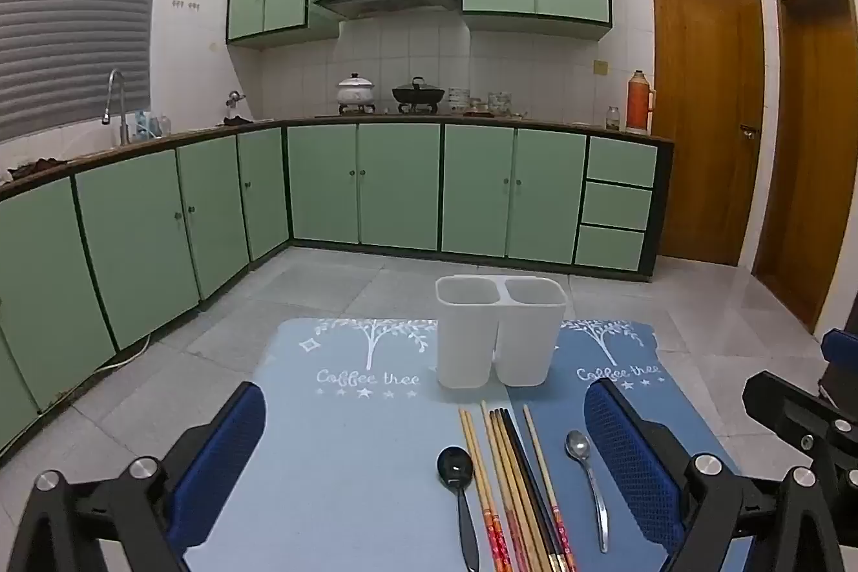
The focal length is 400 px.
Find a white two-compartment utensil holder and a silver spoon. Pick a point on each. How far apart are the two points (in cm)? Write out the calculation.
White two-compartment utensil holder: pixel (512, 314), depth ~ 43.4 cm
Silver spoon: pixel (577, 445), depth ~ 37.3 cm
Difference in the image plane ~ 15.3 cm
Depth difference = 43.4 - 37.3 = 6.1 cm
Total distance = sqrt(difference in the image plane**2 + depth difference**2) = sqrt(15.3**2 + 6.1**2) = 16.5 cm
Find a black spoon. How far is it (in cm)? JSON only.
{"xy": [455, 466], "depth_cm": 34.9}
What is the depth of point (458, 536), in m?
0.286
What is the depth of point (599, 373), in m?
0.498
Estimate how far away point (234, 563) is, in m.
0.236
